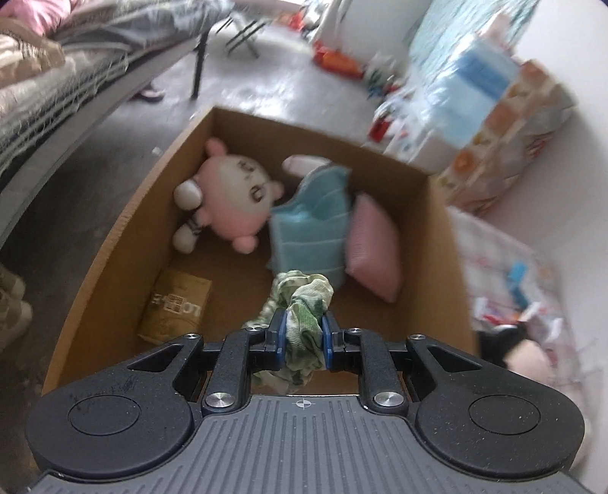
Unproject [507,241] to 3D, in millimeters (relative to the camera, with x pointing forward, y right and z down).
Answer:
(488, 423, -20)

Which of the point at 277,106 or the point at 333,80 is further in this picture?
the point at 333,80

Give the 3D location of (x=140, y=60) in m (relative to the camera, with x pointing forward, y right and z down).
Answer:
(0.576, -0.468, -0.542)

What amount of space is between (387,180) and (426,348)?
0.931ft

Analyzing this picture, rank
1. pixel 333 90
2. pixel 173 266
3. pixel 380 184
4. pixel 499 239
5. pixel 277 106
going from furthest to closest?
pixel 333 90
pixel 277 106
pixel 499 239
pixel 380 184
pixel 173 266

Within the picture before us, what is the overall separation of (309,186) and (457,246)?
0.576ft

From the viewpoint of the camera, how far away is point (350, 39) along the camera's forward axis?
6.101ft

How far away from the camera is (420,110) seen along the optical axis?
0.934 meters

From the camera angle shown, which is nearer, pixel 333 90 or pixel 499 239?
pixel 499 239

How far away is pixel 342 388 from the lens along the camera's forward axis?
25.7 cm

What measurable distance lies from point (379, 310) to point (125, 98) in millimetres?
879

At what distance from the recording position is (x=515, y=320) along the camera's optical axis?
1.245 ft

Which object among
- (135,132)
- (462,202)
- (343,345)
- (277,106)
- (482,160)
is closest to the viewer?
(343,345)

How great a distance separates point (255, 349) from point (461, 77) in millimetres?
1029

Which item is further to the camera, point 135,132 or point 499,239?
point 135,132

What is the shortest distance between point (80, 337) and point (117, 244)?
67 mm

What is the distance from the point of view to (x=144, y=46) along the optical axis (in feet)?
1.533

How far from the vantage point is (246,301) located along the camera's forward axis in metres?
0.282

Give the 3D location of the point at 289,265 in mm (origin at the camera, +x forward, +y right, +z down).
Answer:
(288, -16, 14)

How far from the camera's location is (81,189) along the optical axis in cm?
72.1

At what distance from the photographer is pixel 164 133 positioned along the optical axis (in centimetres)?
97.1

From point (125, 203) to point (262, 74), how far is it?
1248 mm

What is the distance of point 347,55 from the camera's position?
194.6 centimetres
